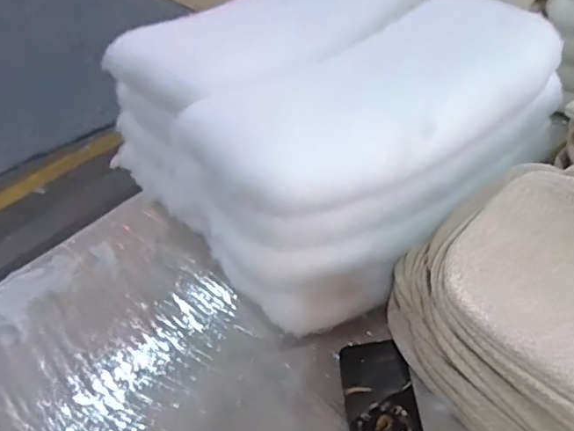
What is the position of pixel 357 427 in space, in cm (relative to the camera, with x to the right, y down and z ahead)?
(7.8, 23.4, 59.0)

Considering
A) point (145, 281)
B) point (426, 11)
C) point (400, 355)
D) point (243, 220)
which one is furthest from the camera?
point (145, 281)

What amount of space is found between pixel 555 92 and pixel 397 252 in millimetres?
292

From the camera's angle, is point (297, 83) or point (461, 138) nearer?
point (461, 138)

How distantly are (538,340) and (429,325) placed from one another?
12.9 cm

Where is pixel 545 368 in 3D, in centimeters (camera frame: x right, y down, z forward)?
(21.1, 12.5, 42.2)

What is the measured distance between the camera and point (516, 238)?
20.68 inches

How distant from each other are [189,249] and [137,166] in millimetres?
147

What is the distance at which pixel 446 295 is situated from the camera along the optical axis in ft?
1.632

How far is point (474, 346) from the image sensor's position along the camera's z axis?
0.476 m

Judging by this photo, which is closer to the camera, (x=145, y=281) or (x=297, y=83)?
(x=297, y=83)

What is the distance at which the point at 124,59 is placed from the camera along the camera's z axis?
727mm

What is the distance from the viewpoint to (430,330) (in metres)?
0.554

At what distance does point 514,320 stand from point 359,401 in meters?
0.222

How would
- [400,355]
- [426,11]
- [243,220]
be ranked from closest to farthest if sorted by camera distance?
[243,220], [400,355], [426,11]

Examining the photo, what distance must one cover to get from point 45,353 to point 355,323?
0.408 meters

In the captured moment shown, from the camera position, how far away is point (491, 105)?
1.974ft

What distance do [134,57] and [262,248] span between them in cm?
31.5

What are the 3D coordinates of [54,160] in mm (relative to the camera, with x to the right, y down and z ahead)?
(-971, -229, 2414)

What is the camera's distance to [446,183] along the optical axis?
0.619 m

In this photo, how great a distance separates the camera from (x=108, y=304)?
78.9 cm

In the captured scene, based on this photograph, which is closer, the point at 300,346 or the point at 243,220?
the point at 243,220

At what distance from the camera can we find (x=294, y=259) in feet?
1.880
